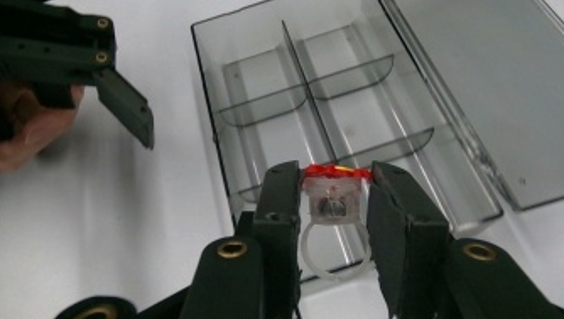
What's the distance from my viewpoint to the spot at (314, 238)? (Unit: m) 0.215m
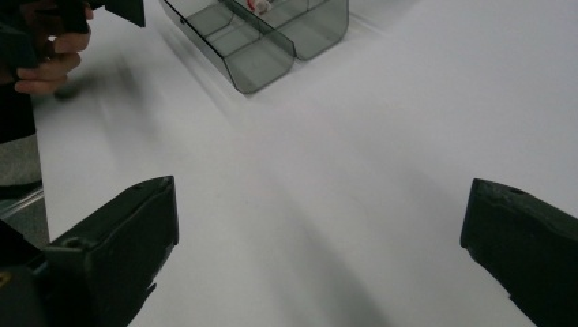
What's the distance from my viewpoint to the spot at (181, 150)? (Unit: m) 0.236m
